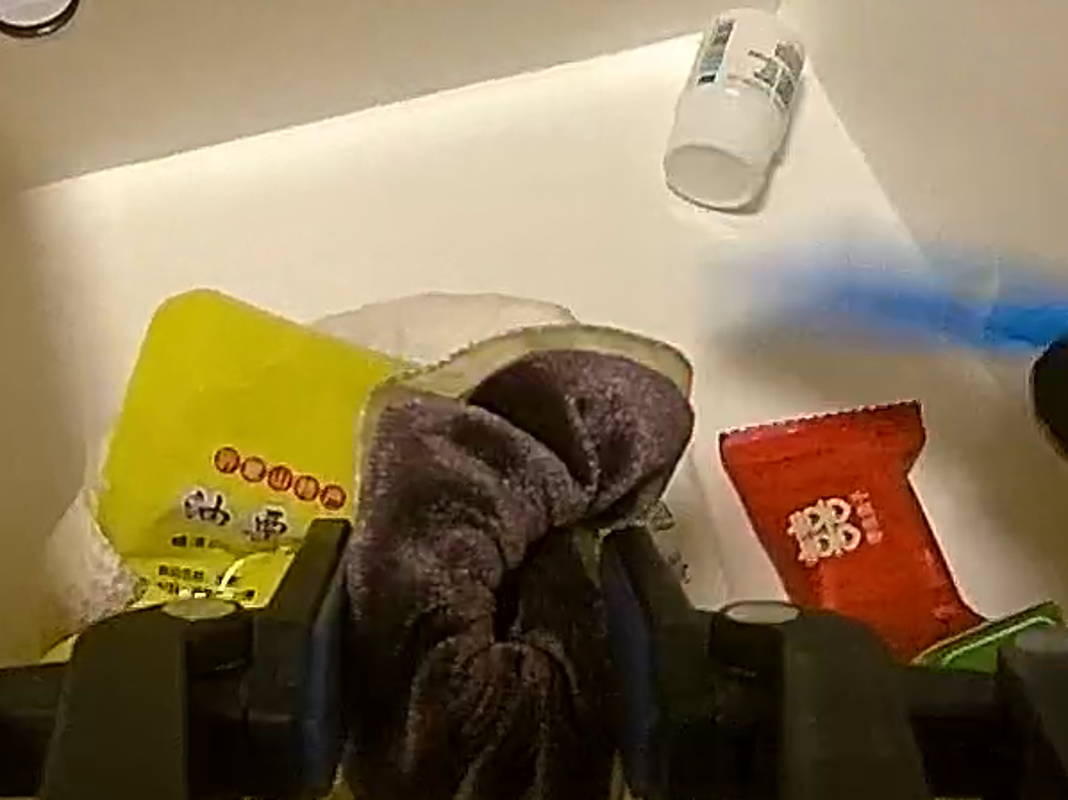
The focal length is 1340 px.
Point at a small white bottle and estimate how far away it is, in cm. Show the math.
Position in the image: (734, 109)
Opposite edges: (707, 210), (764, 11)
Apparent size = sqrt((764 - 707)^2 + (210 - 11)^2) = 207 px
True size: about 5.3 cm
Depth = focal length * true size / apparent size = 1340 * 5.3 / 207 = 34.3 cm
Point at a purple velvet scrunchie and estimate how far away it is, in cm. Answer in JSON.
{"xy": [506, 506], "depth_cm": 13.5}
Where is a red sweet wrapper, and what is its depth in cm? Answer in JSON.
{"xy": [836, 527], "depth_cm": 26.3}
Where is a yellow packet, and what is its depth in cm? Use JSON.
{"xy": [224, 418], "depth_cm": 19.4}
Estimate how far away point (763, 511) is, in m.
0.266
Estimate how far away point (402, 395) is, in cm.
14.3
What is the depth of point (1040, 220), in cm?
28.1
